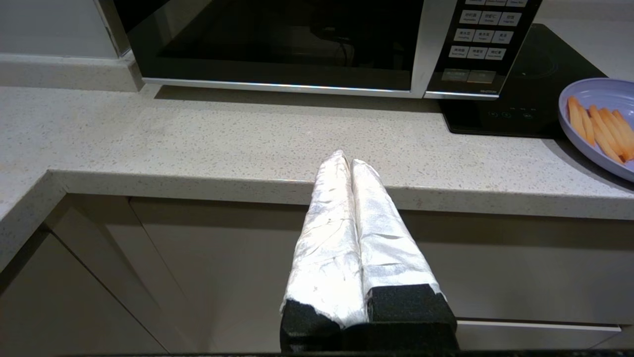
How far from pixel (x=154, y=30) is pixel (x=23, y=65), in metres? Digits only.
0.235

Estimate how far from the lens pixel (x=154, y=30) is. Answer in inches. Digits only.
15.5

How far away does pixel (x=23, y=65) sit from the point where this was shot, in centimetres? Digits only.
46.5

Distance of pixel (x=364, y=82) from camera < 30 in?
Yes.

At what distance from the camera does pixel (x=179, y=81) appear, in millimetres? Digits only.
433

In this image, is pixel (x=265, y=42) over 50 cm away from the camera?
No.

